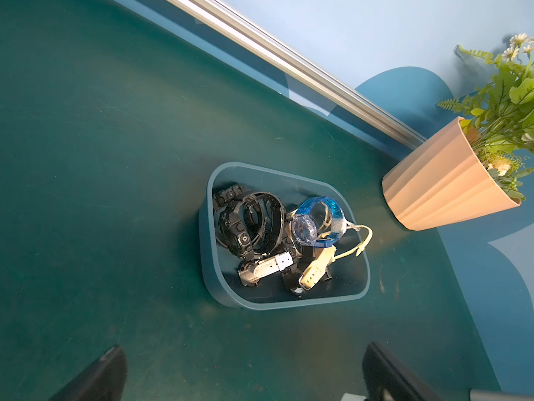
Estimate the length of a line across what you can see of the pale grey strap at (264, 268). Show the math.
Physical size ≈ 6.8 cm
Edge pixels: (239, 278), (291, 258)
Size in pixels = √((291 − 239)² + (278 − 258)²) = 56 px
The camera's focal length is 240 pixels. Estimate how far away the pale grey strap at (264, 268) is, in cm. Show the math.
Depth = focal length × physical size / size in pixels = 240 × 6.8 / 56 = 29.1 cm
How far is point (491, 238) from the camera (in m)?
0.565
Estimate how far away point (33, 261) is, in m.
0.206
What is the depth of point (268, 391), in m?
0.264
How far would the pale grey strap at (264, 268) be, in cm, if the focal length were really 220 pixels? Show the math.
Depth = focal length × physical size / size in pixels = 220 × 6.8 / 56 = 26.7 cm
